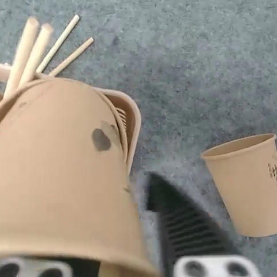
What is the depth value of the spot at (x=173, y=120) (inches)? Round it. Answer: 12 inches
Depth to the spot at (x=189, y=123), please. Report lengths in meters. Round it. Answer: 0.31 meters
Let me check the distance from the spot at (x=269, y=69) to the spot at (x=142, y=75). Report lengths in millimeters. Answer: 155 millimeters
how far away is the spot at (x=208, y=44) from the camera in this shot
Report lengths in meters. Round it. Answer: 0.32 meters
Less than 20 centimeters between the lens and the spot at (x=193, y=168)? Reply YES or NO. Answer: NO
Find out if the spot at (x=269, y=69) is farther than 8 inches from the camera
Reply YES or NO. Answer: YES
